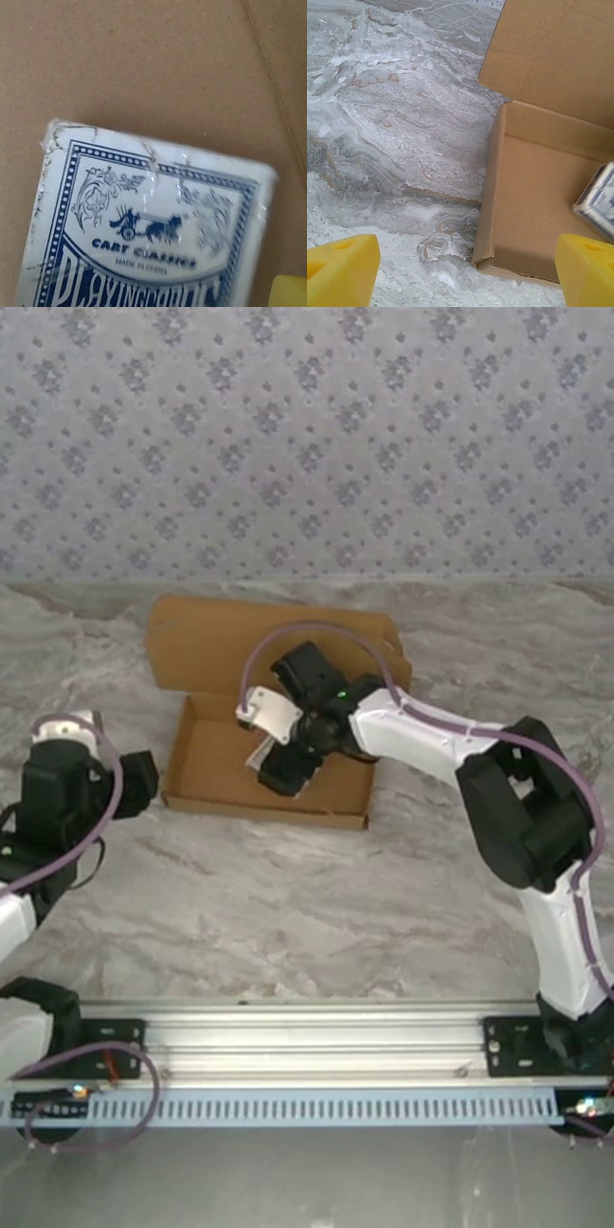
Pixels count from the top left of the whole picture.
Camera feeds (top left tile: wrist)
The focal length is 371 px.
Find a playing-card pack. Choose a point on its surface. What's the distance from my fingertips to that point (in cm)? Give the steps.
Where the fingertips would meet: pixel (129, 296), depth ≈ 9.3 cm
Playing-card pack: pixel (143, 242), depth ≈ 10.1 cm
Forward = object depth − fingertip depth = 10.1 − 9.3 = 0.8 cm
Right of the fingertips ≈ 0.4 cm
Down from the fingertips ≈ -1.2 cm
Straight-line distance = √(forward² + right² + down²) = √(0.8² + 0.4² + (-1.2)²) = 1.5 cm
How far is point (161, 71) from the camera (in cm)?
13.3
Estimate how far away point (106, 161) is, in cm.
10.2
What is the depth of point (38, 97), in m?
0.129
